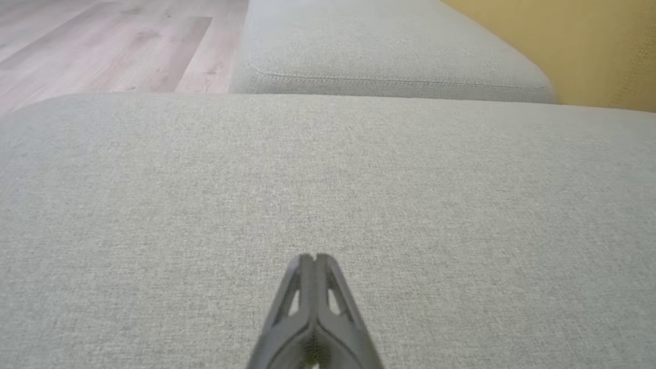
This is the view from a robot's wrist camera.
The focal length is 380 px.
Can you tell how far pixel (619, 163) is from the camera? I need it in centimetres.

34.0

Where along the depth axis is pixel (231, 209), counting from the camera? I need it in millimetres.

250

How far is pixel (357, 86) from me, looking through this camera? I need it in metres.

0.618

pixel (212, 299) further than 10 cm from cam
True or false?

True.

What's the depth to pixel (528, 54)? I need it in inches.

32.6

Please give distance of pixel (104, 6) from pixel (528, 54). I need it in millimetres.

2399

